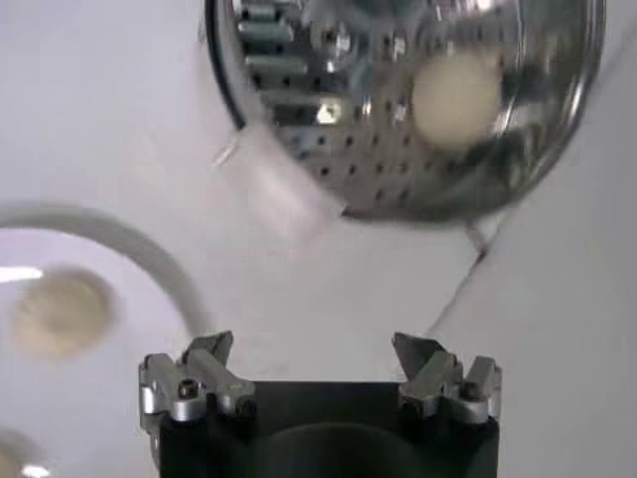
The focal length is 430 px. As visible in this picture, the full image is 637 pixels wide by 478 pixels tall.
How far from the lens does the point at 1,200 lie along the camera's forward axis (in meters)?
0.38

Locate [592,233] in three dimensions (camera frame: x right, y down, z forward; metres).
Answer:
(0.410, -0.009, 0.657)

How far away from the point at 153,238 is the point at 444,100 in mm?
307

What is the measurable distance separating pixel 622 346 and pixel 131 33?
820 millimetres

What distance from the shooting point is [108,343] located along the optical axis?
0.42 meters

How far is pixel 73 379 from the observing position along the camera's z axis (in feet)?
1.35

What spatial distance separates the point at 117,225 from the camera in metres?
0.42

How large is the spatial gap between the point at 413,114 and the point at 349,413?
27.7cm

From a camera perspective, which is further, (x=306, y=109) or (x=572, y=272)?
(x=572, y=272)

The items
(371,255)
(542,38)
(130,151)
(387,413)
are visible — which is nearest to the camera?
(387,413)

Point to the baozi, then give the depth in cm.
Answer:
[454, 94], 34.0 cm

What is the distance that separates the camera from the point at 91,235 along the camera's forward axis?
41.1 cm

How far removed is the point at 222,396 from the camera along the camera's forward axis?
14.6cm

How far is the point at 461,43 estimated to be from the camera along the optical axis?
0.37 meters

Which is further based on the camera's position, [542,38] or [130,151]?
[130,151]

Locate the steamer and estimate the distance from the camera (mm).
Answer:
[393, 144], 360 mm

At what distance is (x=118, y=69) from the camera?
409mm

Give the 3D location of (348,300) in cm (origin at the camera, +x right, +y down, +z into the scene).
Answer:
(3.6, 7.5, 52.2)

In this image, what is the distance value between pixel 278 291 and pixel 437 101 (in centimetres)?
26.3
